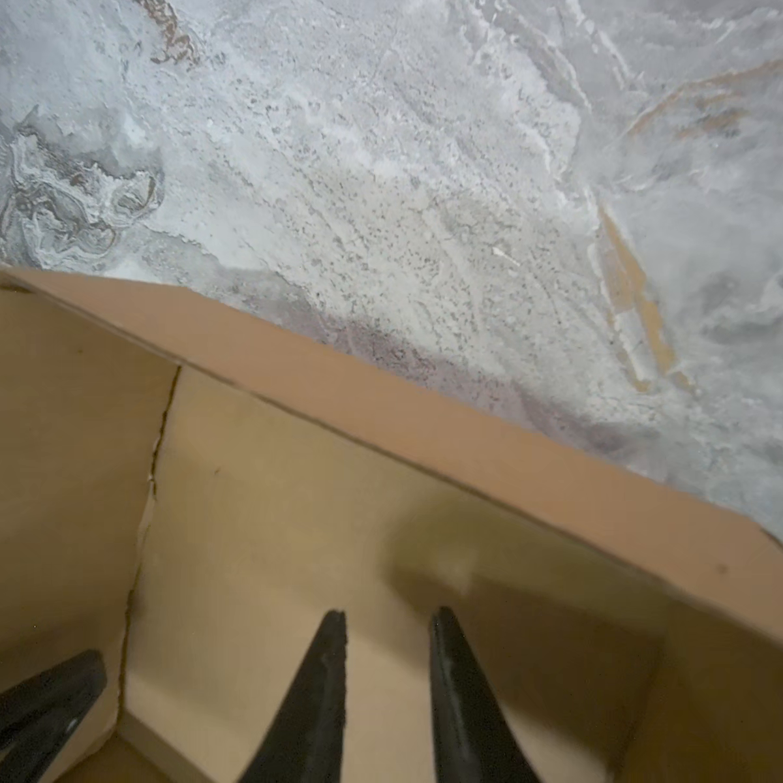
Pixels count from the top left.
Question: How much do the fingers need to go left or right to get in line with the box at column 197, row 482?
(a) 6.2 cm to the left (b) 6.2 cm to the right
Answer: a

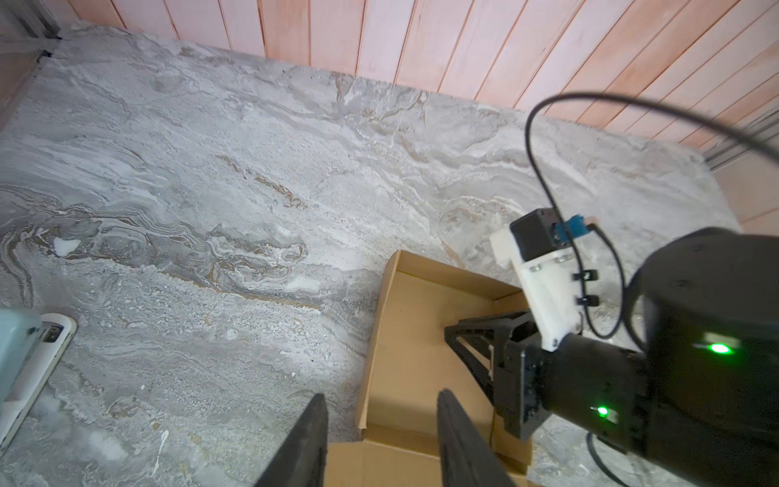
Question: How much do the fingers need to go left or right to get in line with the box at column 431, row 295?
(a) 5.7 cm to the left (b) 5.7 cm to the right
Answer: b

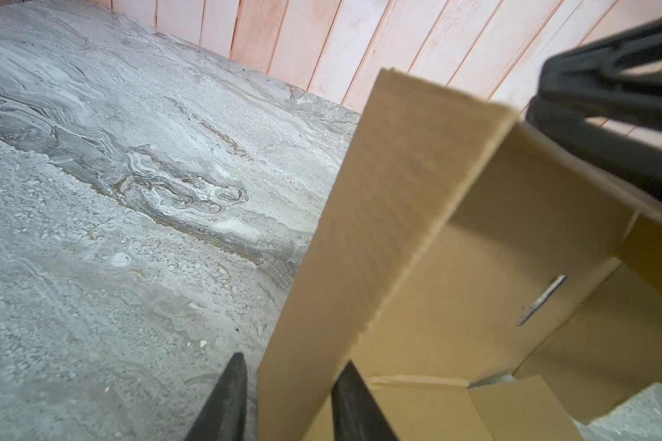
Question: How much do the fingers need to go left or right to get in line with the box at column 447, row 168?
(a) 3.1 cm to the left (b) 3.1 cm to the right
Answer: b

